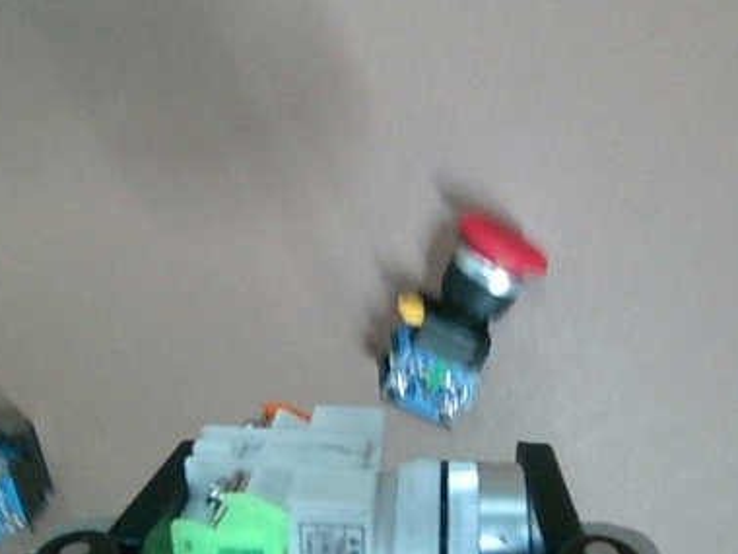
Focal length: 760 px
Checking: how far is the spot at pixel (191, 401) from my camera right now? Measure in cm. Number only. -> 31.9
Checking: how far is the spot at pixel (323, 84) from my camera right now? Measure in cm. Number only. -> 28.2
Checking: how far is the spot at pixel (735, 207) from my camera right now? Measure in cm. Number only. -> 30.4
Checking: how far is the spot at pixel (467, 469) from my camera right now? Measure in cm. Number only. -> 13.7
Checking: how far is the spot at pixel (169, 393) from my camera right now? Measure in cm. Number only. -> 31.7
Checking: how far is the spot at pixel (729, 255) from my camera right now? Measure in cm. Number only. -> 31.0
